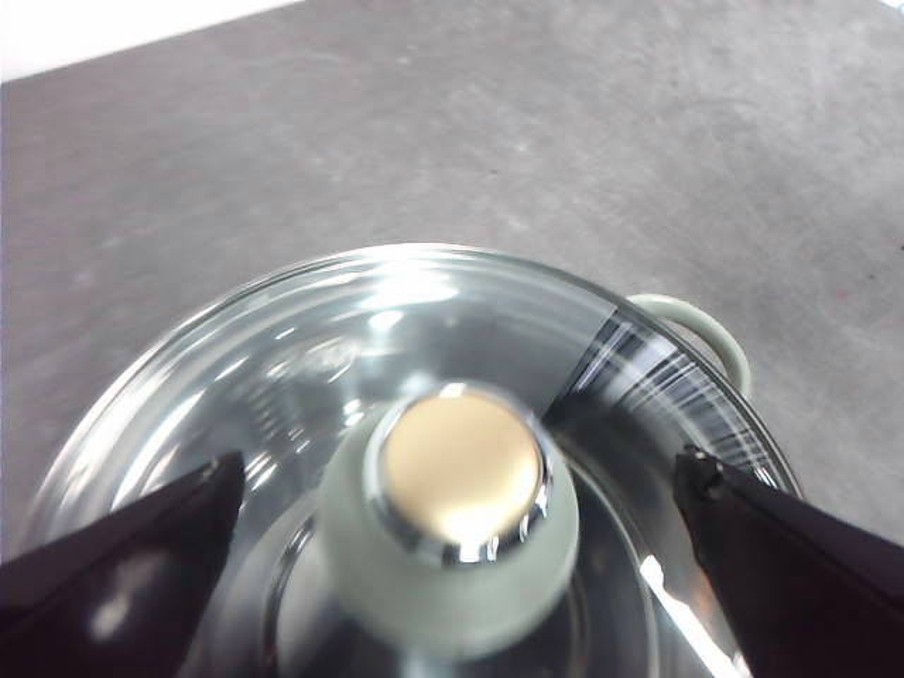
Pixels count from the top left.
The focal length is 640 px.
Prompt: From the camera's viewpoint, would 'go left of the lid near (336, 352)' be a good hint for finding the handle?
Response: no

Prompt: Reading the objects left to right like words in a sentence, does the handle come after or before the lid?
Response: after

